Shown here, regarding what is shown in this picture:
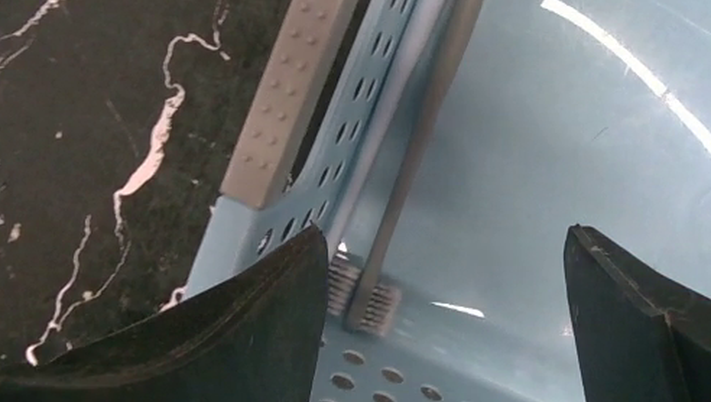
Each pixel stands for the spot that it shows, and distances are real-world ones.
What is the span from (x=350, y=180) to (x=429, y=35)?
0.191 feet

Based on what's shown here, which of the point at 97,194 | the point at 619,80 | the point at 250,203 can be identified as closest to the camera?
the point at 250,203

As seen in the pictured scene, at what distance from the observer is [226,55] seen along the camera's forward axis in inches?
9.40

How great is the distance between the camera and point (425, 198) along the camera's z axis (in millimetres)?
231

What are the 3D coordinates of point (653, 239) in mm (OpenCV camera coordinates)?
(109, 14, 216)

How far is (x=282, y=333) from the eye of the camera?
112 mm

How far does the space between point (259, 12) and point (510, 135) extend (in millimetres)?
102

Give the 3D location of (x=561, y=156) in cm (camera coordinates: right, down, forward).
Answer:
(7.4, -1.6, 21.8)

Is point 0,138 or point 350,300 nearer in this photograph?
point 350,300

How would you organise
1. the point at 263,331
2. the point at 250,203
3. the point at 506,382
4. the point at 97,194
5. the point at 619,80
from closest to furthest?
the point at 263,331, the point at 250,203, the point at 619,80, the point at 506,382, the point at 97,194

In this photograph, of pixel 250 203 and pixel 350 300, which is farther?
pixel 350 300

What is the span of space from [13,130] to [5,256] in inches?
2.00

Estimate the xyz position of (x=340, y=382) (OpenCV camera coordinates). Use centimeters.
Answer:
(-0.4, 5.9, 21.1)

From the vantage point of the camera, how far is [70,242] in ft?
0.875

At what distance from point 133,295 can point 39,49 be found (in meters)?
0.100

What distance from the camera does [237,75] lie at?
239 millimetres

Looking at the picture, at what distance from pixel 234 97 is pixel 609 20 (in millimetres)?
139

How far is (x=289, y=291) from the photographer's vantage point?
0.380 feet

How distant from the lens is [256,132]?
153 millimetres

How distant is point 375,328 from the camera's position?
24.3 cm

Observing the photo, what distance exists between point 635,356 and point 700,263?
151 millimetres

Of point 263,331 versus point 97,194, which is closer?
point 263,331

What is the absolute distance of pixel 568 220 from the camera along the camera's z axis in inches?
8.72
